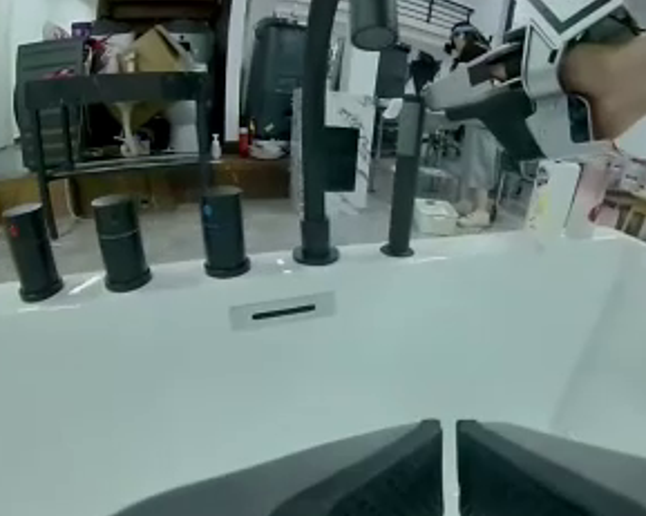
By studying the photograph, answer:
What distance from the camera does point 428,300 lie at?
41.8cm

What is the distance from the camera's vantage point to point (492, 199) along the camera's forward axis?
2343 millimetres

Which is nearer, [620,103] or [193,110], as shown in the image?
[620,103]

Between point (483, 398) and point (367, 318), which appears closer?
point (367, 318)

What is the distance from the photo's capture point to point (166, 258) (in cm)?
168.3

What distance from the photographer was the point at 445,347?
0.452 meters

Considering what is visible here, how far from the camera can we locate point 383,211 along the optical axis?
2439 mm

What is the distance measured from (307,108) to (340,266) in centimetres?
17.1

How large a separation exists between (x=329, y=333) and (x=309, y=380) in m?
0.067

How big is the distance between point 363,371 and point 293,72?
8.371ft

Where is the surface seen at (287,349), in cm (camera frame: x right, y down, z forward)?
(-4.3, 10.3, 38.8)

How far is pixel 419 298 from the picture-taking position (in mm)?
413

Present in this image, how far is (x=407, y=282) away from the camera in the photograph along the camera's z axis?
0.402m

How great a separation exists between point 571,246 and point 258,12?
3728 millimetres

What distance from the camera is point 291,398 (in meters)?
0.410

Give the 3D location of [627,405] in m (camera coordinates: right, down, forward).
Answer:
(0.603, 0.320, 0.470)

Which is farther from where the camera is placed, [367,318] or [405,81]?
[405,81]

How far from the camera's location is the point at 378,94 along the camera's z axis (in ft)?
8.796

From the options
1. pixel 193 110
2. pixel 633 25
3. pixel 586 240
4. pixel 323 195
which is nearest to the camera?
pixel 633 25

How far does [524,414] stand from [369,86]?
2396 millimetres

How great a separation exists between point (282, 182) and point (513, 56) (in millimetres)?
2419

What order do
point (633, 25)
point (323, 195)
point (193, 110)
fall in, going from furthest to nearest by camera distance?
point (193, 110), point (323, 195), point (633, 25)

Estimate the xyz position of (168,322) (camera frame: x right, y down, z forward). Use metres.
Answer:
(-0.157, 0.063, 0.346)
